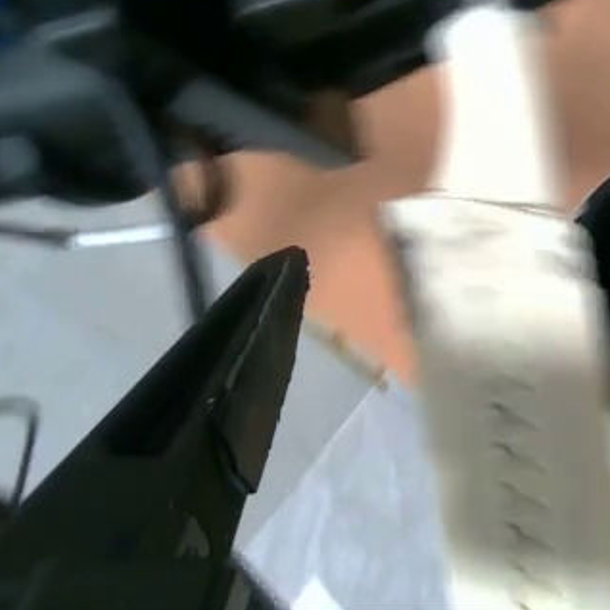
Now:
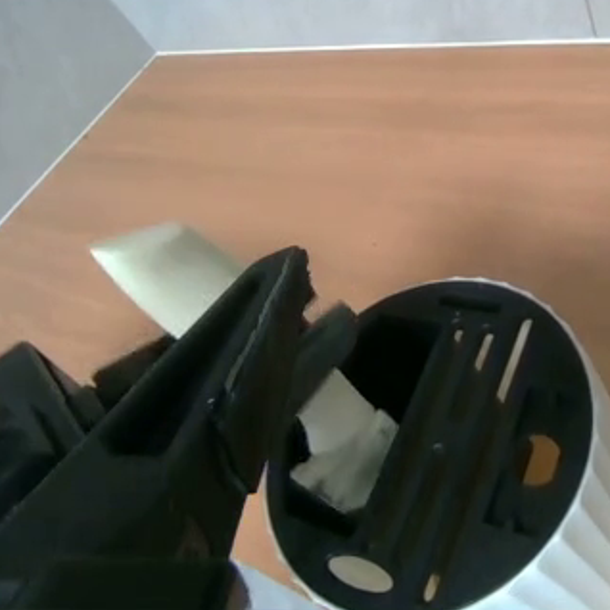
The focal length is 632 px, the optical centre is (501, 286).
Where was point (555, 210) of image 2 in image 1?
out of view
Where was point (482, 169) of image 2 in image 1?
out of view
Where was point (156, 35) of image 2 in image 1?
out of view
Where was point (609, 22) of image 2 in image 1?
out of view
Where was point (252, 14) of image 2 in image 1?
out of view
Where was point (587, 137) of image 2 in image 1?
out of view
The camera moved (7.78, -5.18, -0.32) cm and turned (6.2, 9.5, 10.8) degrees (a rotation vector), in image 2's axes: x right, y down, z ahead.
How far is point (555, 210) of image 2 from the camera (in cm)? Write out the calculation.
Match in image 1: out of view, so can't triangulate
Estimated depth ~ 57.1 cm
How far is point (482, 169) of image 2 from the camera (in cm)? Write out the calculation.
Match in image 1: out of view, so can't triangulate
Estimated depth ~ 63.6 cm
